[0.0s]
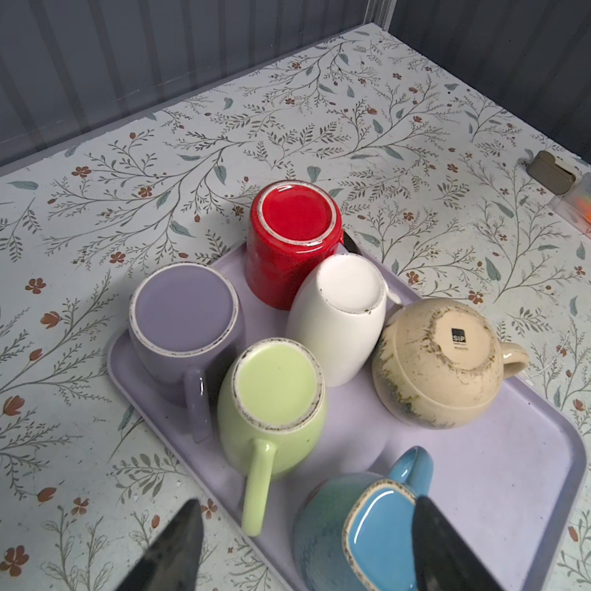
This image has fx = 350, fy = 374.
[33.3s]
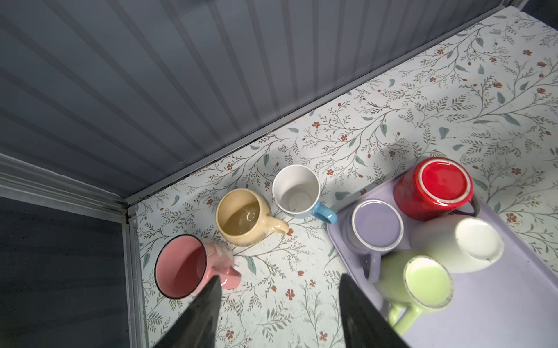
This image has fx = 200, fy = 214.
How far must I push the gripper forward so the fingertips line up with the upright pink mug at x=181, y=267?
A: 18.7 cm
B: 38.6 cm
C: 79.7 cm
A
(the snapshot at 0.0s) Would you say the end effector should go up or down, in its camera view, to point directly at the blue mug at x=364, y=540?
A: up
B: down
B
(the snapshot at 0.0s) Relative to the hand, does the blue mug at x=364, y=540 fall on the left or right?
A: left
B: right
B
